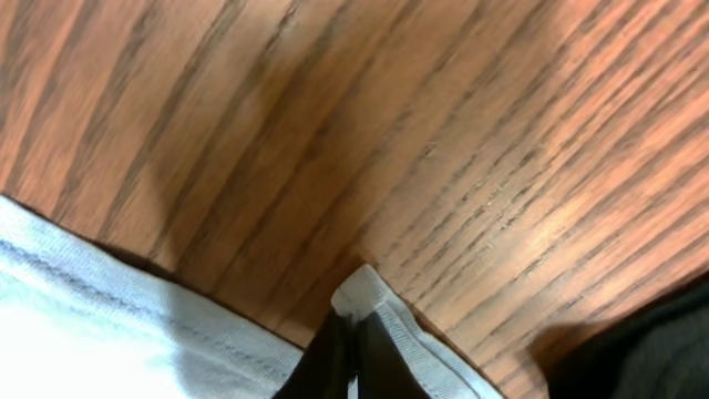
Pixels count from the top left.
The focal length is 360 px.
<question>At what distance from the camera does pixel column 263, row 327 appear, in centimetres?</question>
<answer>9.8</answer>
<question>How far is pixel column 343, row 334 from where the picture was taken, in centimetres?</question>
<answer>7.9</answer>
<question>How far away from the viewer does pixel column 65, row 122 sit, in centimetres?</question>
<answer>7.8</answer>
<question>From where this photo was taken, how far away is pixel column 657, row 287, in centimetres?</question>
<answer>9.6</answer>
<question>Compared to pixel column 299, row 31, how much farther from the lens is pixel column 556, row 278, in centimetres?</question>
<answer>2.1</answer>
